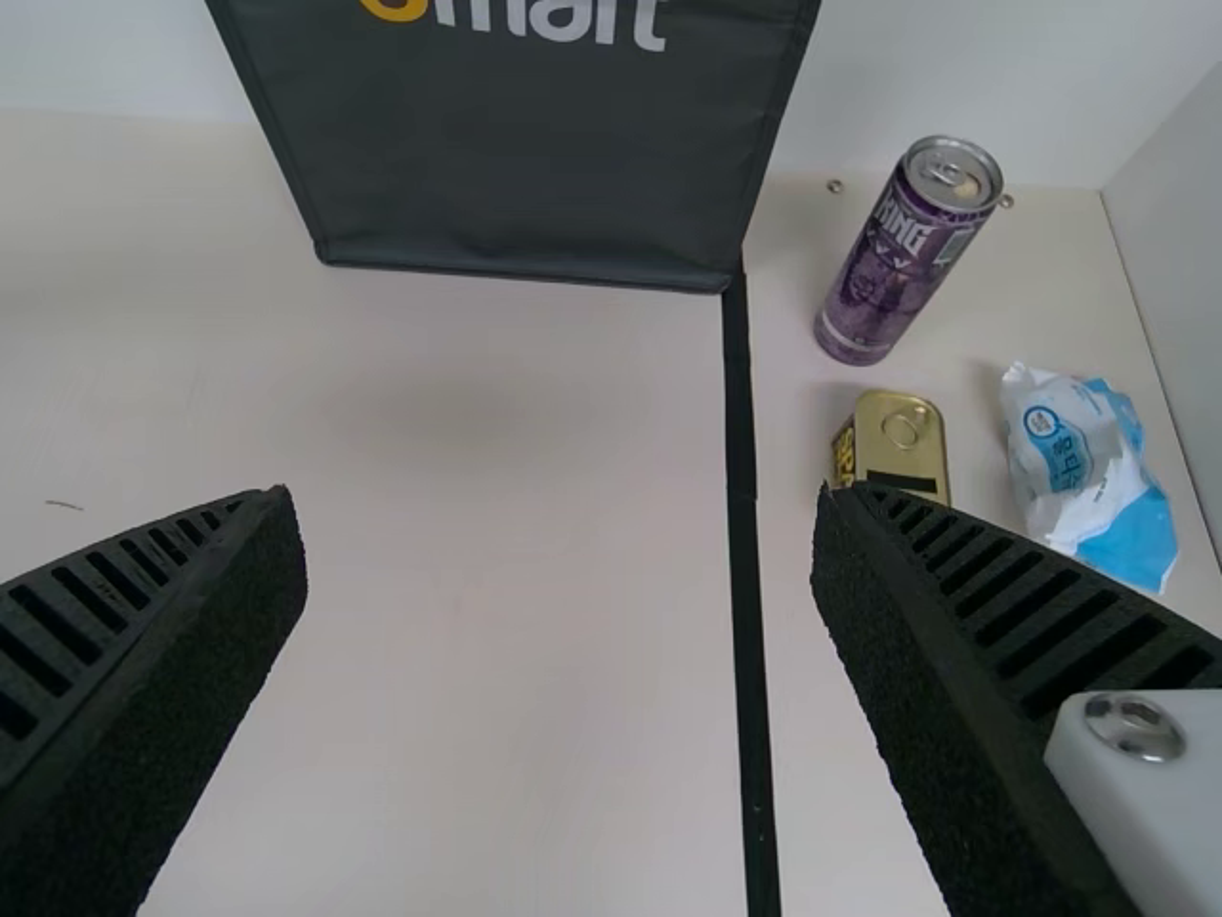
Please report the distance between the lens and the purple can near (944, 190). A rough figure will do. Estimated at 39 centimeters.
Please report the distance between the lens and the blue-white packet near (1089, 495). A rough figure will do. Estimated at 42 centimeters.
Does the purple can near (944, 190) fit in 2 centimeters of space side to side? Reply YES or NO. NO
